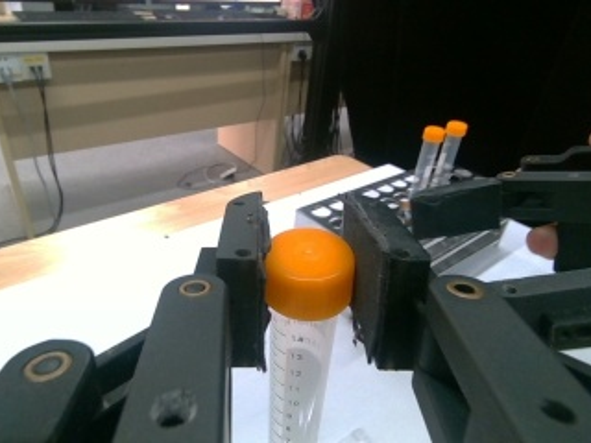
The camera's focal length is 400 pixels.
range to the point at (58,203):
165 cm
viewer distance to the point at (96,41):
129 cm
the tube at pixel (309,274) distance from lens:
9 cm
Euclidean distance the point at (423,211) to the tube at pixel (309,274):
12 cm
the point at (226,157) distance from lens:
235 cm
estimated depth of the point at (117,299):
35 cm
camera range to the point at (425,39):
125 cm
